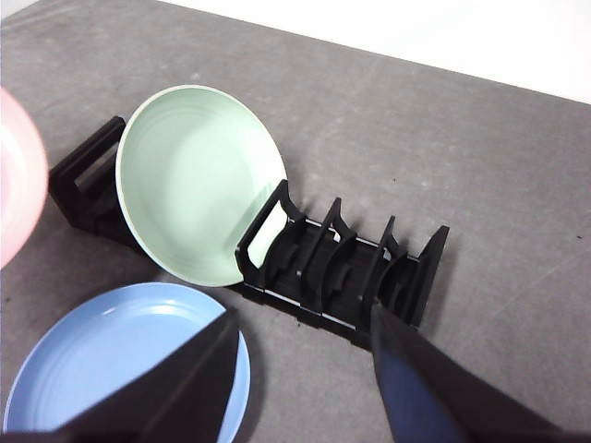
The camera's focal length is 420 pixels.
Question: Which way, and how far, should the hand shift sideways to be centered on the black rack at (x=323, y=274)? [m]
Answer: 0.021 right

Question: Does the pale green plate at (x=199, y=165) lie left or right of the jaws?
Answer: left

Question: Please say whether the pink plate at (x=23, y=175) lies to the right of the robot's hand.
Answer: nope

Question: I need the approach-axis distance from the fingertips to the pink plate at (x=23, y=175). [m]
Answer: 0.188

Question: does the blue plate at (x=124, y=331) fall within 0.6 meters of gripper tips
Answer: yep

